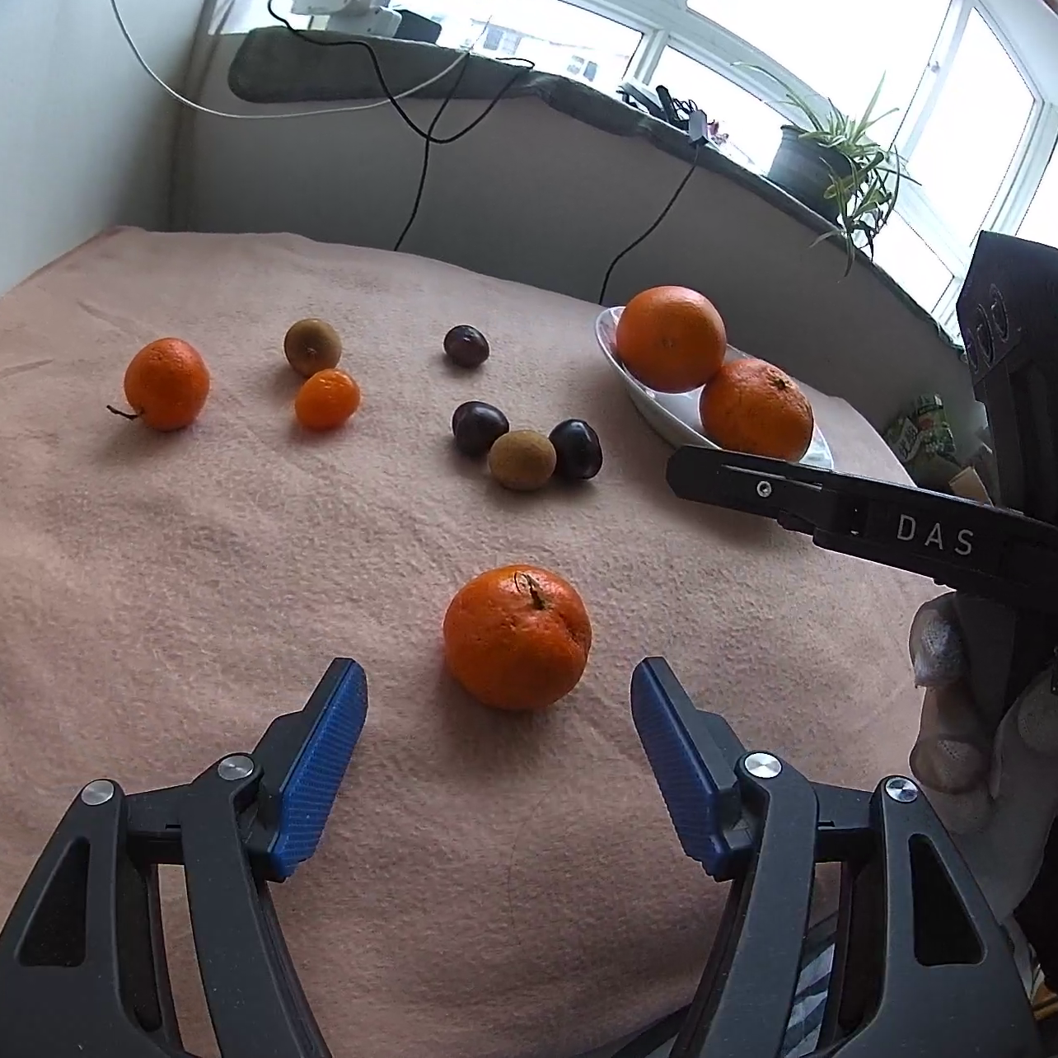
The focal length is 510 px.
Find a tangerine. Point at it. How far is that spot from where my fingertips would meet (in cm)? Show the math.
Where the fingertips would meet: pixel (498, 666), depth ≈ 13.1 cm
Tangerine: pixel (516, 636), depth ≈ 12.3 cm
Ahead = object depth - fingertip depth = 12.3 - 13.1 = -0.8 cm
Right of the fingertips ≈ 0.4 cm
Down from the fingertips ≈ -1.0 cm
Distance = sqrt(ahead^2 + right^2 + down^2) = sqrt((-0.8)^2 + 0.4^2 + (-1.0)^2) = 1.3 cm
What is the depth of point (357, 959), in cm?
8.3
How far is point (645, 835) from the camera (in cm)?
12.3
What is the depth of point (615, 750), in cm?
14.1
